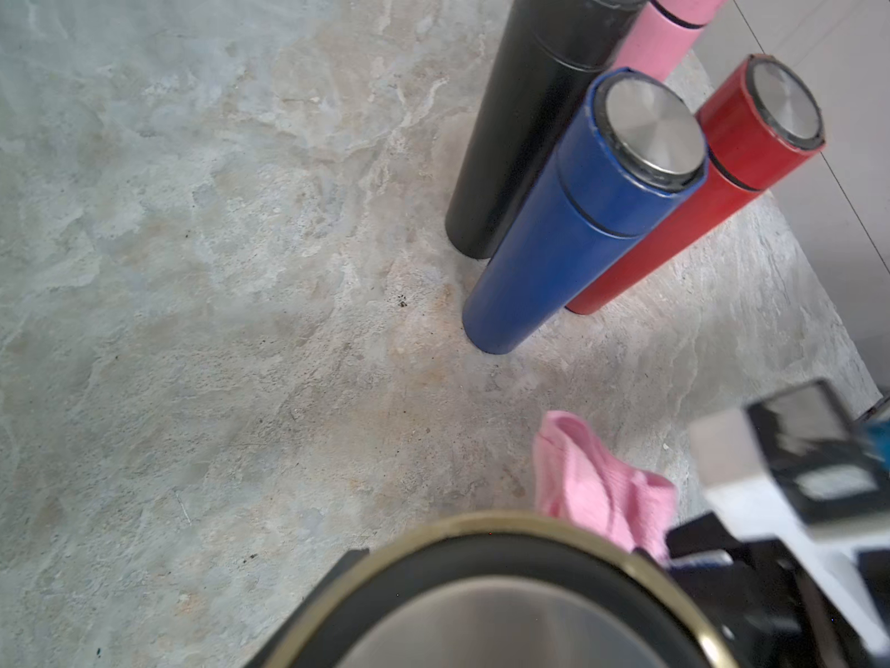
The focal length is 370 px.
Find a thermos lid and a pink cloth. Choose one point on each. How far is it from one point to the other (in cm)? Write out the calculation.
Thermos lid: at (651, 131), depth: about 15.8 cm
Pink cloth: at (609, 497), depth: about 17.3 cm
Offset across the image: about 15.2 cm
Depth offset = 17.3 - 15.8 = 1.5 cm
Distance = sqrt(offset across the image^2 + depth offset^2) = sqrt(15.2^2 + 1.5^2) = 15.3 cm
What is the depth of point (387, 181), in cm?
36.1
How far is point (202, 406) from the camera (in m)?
0.266
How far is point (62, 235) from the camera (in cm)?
26.6
